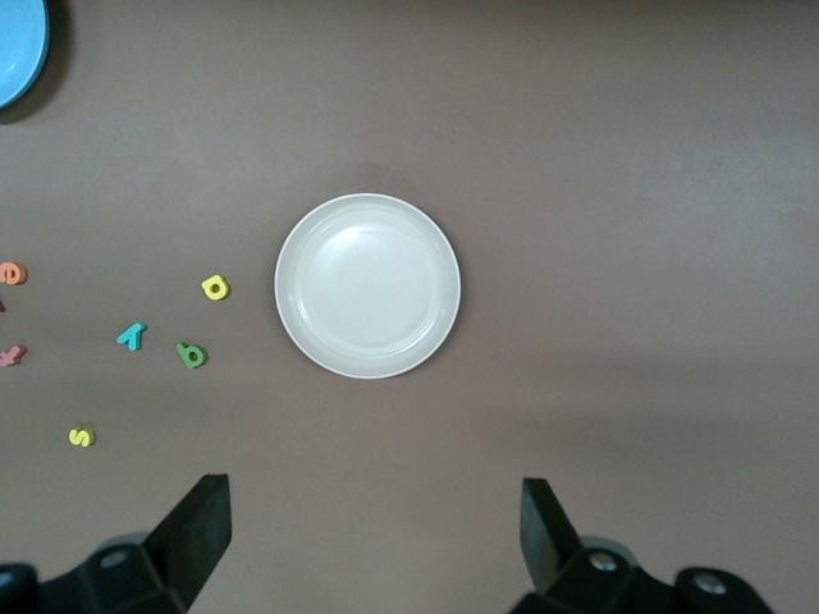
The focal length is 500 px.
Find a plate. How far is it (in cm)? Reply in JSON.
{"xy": [367, 278], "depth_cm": 54.5}
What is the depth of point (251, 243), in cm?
55.1
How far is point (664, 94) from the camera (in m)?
0.510
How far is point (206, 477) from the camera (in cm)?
14.5
